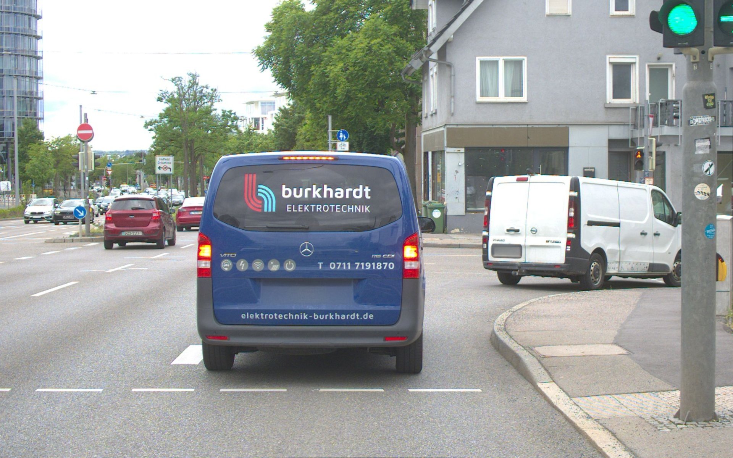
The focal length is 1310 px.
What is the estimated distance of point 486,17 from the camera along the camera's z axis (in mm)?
43374

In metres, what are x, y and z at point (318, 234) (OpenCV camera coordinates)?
(-0.35, 0.07, 9.93)

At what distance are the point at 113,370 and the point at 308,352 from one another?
2404 mm

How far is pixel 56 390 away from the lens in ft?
33.6

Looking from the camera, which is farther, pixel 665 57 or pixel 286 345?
pixel 665 57

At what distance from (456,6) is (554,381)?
37.4 metres

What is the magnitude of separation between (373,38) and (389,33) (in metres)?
0.74

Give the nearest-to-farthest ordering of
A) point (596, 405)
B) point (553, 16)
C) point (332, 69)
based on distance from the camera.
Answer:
1. point (596, 405)
2. point (553, 16)
3. point (332, 69)

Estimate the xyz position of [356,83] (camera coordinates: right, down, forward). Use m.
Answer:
(-0.32, -6.20, 57.95)

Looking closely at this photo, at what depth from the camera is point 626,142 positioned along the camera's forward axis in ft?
144

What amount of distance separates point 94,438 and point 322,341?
2.08 meters

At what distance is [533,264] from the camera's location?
21.9 meters

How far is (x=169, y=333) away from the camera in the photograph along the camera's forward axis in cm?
1475

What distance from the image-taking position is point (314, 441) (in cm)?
822

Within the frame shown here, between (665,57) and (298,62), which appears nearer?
(665,57)

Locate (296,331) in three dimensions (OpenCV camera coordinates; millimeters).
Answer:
(-515, 812, 9935)

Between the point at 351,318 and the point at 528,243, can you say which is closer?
the point at 351,318

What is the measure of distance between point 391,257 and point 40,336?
5585 mm

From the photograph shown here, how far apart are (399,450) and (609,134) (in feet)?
120

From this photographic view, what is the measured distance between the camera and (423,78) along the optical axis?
58.1 m

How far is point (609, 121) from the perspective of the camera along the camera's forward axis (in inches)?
1717

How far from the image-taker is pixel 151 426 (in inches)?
342

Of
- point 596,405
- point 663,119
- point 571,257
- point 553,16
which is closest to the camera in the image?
point 596,405
